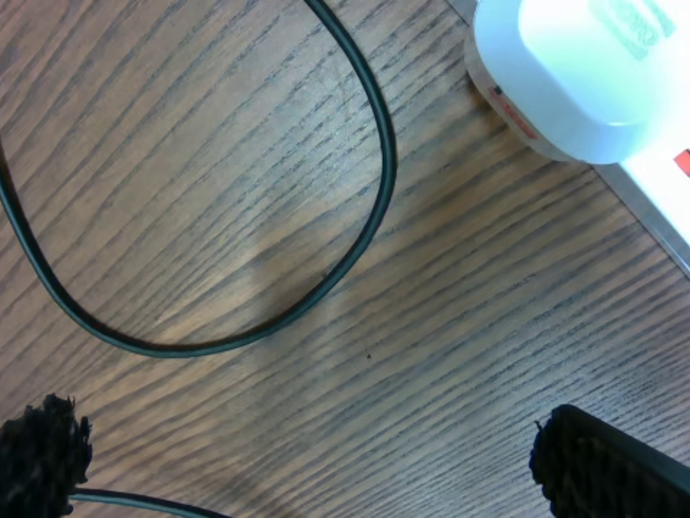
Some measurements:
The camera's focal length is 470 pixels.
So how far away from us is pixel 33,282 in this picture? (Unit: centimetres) 19.2
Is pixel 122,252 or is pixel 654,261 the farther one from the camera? pixel 122,252
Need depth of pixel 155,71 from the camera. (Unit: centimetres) 16.7
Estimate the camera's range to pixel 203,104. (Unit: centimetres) 16.7
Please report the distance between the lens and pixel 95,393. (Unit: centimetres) 20.1
